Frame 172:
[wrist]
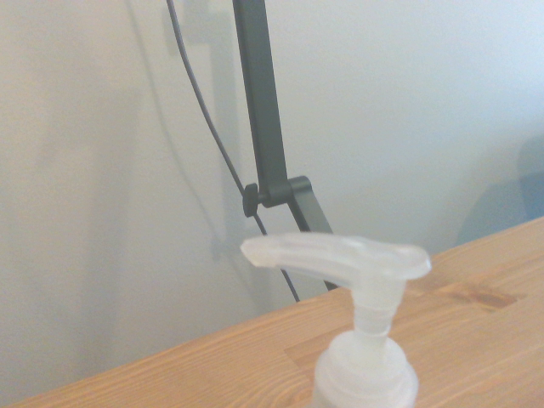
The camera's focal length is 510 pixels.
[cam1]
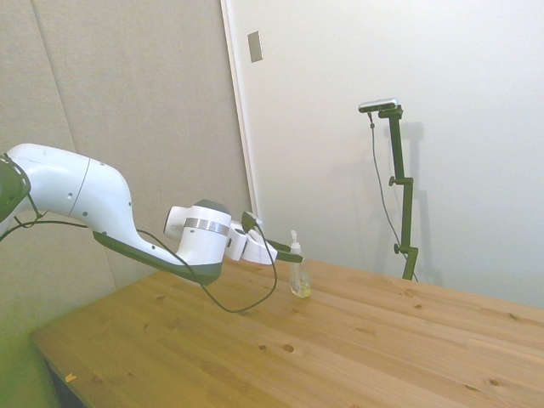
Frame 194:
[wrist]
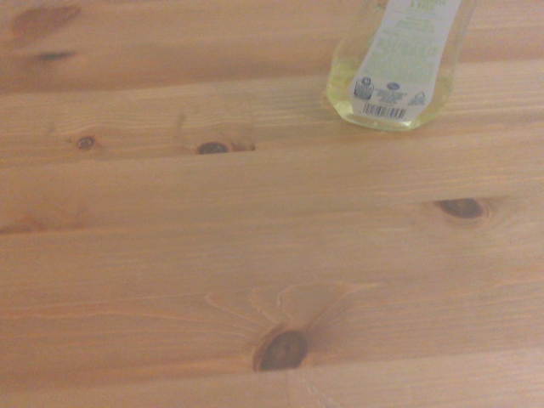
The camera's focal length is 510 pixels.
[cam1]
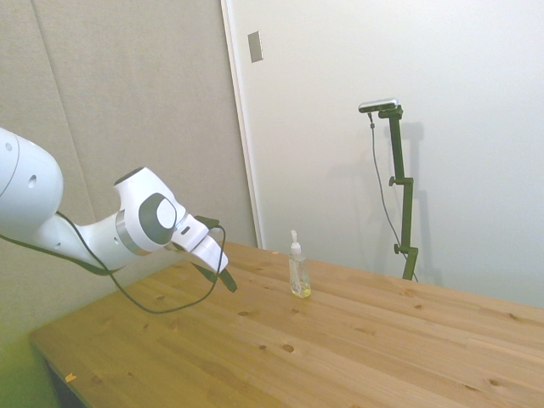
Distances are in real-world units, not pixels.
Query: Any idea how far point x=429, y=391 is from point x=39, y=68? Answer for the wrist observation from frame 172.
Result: approximately 458 millimetres
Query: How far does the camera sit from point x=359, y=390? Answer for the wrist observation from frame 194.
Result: approximately 264 millimetres
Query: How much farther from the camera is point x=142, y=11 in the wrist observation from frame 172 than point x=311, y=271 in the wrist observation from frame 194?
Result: 254 millimetres
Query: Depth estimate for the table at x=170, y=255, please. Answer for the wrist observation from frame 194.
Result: approximately 293 millimetres
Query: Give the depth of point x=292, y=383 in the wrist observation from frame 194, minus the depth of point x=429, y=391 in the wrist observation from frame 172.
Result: -70 millimetres
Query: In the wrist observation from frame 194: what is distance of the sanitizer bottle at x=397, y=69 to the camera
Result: approximately 305 millimetres
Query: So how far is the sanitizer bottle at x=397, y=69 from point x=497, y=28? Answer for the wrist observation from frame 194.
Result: approximately 128 millimetres
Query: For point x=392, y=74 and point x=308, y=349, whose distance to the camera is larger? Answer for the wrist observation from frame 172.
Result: point x=392, y=74
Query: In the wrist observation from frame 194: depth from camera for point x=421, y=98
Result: approximately 309 millimetres
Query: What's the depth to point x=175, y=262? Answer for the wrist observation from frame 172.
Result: approximately 676 millimetres
